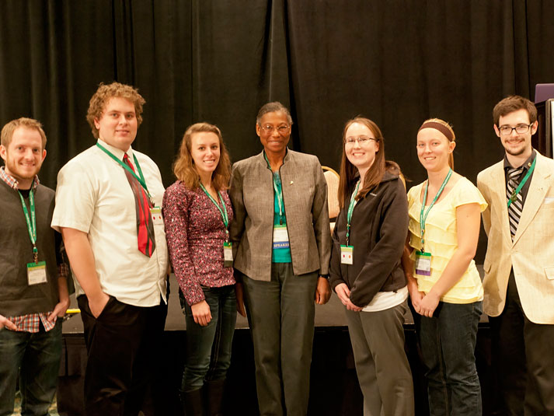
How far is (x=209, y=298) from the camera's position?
2.12 metres

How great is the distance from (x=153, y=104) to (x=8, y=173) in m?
2.93

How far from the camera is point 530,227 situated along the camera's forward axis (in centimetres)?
215

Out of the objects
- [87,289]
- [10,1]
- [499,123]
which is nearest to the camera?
[87,289]

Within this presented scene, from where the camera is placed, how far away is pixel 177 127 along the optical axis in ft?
15.6

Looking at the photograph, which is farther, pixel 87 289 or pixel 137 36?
pixel 137 36

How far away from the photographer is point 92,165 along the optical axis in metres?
1.94

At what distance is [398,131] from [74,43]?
131 inches

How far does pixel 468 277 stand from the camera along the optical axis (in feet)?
6.68

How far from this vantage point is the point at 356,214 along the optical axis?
2.04 meters

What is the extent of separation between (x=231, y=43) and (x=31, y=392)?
12.0 ft

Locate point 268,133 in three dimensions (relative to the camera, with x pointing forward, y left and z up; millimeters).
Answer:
(2205, 41, 352)

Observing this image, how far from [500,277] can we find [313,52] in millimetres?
3136

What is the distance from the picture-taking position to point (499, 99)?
4775 millimetres

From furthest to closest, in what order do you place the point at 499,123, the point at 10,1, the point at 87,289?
the point at 10,1, the point at 499,123, the point at 87,289

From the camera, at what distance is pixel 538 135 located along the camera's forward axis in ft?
10.7

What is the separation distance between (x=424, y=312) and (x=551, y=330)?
1.98 feet

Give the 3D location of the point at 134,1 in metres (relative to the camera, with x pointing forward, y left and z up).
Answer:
(4.64, 1.42, 2.06)

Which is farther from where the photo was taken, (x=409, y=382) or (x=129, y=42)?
(x=129, y=42)

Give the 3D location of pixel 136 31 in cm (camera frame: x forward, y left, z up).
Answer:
(466, 141, 177)

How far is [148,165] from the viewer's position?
2259mm

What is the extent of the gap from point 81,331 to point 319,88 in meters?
3.18
